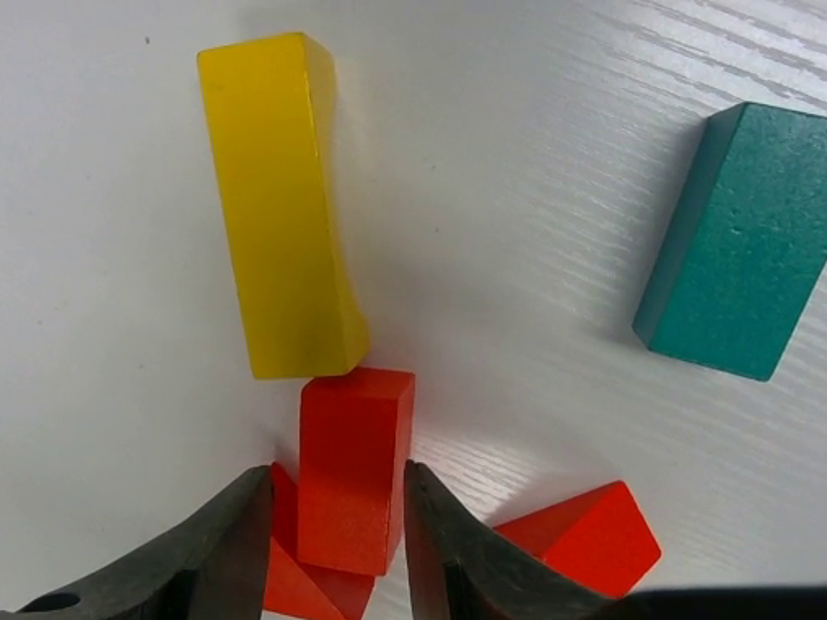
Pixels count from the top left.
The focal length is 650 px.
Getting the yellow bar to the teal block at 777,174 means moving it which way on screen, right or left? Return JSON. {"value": "right"}
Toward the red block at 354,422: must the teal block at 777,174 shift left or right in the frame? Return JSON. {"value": "left"}
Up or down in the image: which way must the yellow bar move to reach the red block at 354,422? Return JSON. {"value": "down"}
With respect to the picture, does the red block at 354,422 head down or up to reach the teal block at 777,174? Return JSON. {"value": "up"}
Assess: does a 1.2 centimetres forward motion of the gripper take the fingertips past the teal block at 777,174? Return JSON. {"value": false}
